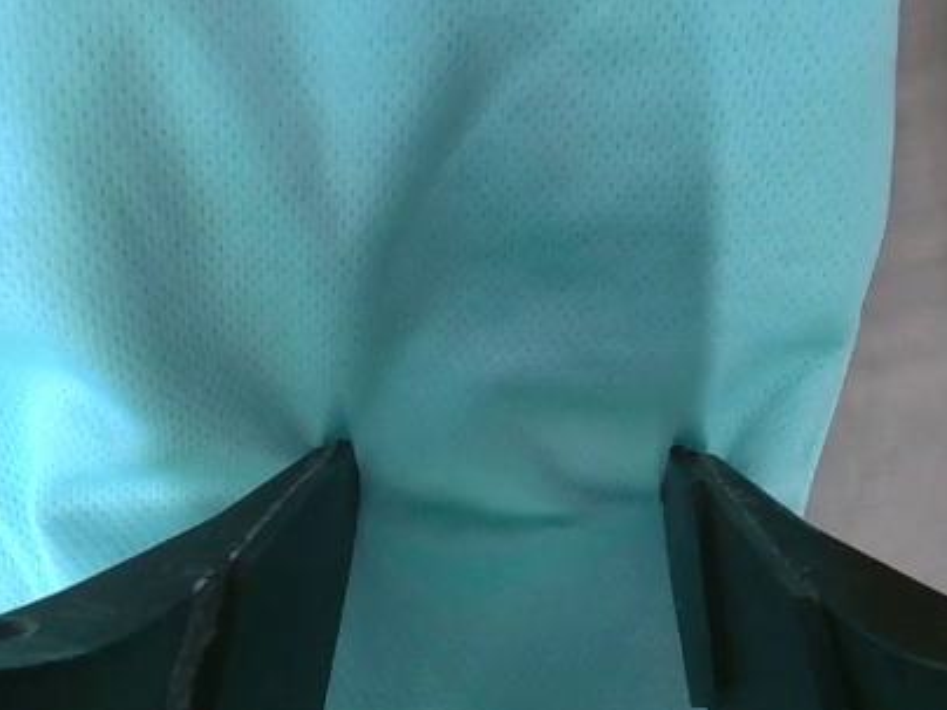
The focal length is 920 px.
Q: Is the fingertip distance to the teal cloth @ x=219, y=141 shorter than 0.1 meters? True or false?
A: true
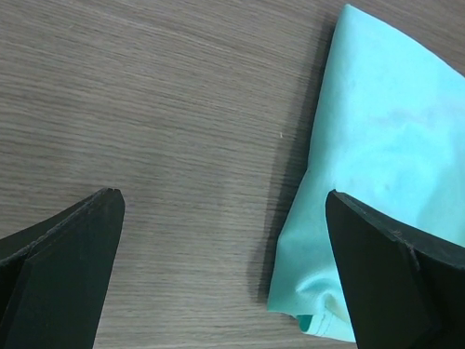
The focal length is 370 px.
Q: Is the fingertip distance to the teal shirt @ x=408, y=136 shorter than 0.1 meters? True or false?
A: false
